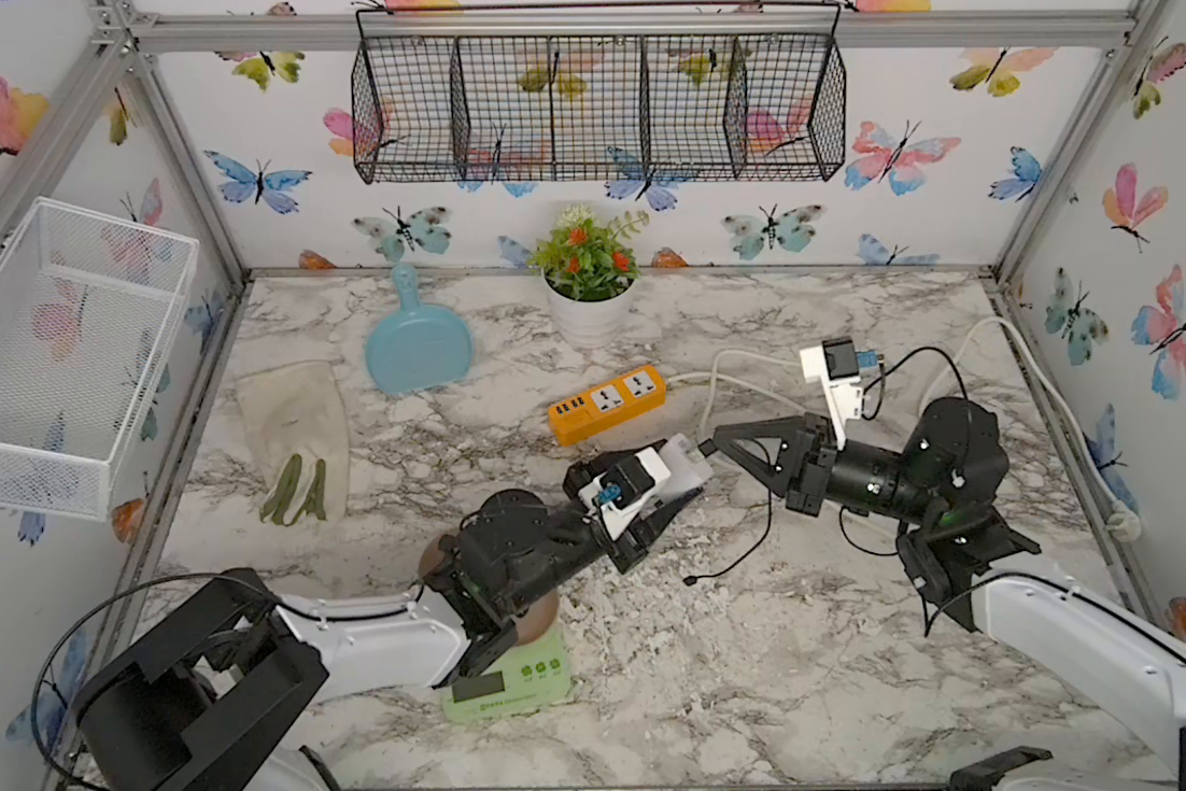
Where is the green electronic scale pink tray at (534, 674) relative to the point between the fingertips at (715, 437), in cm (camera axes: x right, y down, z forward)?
-17.0, 25.6, 10.4
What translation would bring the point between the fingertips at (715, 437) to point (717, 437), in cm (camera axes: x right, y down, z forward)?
0.1, 0.0, -0.4
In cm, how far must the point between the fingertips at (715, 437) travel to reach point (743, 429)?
2.8
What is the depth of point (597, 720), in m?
0.83
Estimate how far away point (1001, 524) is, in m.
0.66
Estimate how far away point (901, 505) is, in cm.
68.0
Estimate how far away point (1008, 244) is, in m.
1.22
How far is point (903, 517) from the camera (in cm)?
68.7
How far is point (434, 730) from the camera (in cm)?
82.5
